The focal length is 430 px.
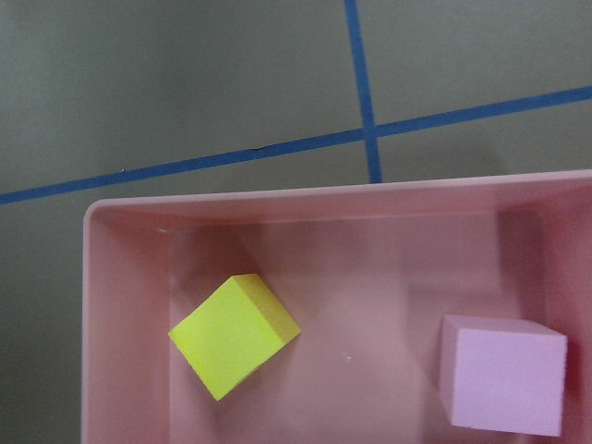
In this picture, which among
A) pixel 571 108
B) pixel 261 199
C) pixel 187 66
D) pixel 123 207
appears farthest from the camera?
pixel 187 66

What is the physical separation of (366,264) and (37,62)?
38.3 cm

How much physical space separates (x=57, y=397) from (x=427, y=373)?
0.34m

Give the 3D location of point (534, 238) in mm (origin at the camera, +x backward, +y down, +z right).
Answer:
(-336, 14, 187)

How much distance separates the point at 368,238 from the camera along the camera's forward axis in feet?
1.18

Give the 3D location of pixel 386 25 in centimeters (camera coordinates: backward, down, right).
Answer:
(-37.4, -17.1, 7.9)

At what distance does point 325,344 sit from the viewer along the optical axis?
0.36 m

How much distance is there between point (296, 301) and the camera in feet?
1.21

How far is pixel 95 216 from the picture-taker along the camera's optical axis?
30.4 centimetres

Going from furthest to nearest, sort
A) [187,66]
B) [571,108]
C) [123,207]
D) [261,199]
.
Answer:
1. [187,66]
2. [571,108]
3. [123,207]
4. [261,199]

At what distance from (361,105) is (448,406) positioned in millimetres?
247

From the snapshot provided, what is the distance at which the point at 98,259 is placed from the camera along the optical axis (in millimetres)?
309

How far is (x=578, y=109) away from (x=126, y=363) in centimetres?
41.2

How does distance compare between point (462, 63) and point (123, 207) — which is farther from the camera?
point (462, 63)

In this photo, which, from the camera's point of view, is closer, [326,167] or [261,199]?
[261,199]

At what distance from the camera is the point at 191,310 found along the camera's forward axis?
38.2 cm

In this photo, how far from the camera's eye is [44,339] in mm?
407

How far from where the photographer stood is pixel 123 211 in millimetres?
314

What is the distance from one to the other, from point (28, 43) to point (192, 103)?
193 millimetres

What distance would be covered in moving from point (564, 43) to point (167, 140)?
0.35m

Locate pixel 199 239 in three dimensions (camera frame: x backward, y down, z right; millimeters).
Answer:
(-385, 17, -87)

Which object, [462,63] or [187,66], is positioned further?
[187,66]

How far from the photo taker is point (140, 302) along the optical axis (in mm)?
351
